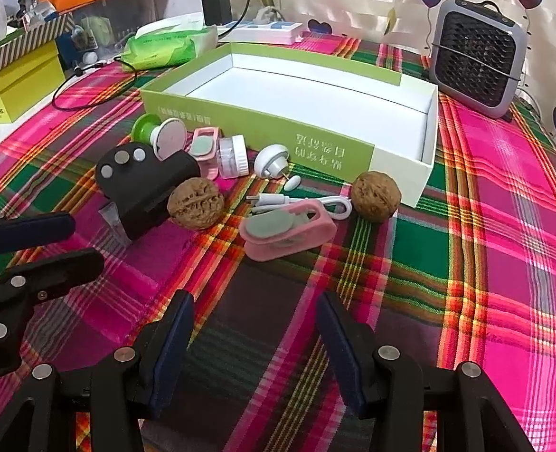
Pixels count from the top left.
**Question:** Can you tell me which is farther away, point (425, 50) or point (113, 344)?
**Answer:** Point (425, 50).

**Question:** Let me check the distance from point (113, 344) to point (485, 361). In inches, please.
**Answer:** 7.6 inches.

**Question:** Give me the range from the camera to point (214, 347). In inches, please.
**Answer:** 4.9 inches.

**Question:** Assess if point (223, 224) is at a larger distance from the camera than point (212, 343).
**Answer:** Yes.

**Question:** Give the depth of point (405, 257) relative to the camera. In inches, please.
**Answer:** 6.1 inches.

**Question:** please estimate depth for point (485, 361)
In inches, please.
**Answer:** 4.4 inches.

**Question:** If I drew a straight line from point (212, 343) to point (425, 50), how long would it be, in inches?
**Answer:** 22.1 inches.

